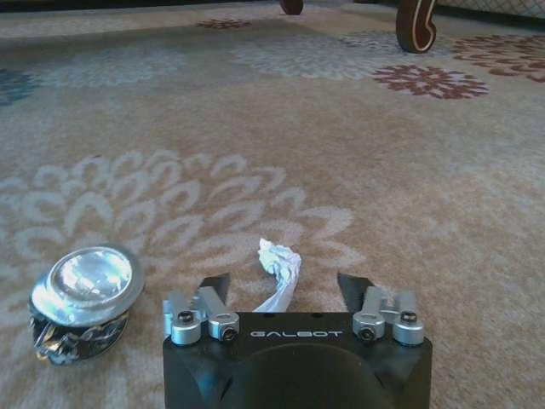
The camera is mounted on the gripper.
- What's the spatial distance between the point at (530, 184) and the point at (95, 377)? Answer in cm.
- 44.7 centimetres
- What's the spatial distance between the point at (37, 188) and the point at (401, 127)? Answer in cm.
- 47.6 centimetres
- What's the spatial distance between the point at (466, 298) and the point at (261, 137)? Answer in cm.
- 31.3 centimetres
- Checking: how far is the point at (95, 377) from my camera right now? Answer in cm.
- 20.1 centimetres
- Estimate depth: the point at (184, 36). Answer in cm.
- 101.6 centimetres
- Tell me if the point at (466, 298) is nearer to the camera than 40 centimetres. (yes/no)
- yes
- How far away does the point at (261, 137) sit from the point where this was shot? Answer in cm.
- 46.1 centimetres
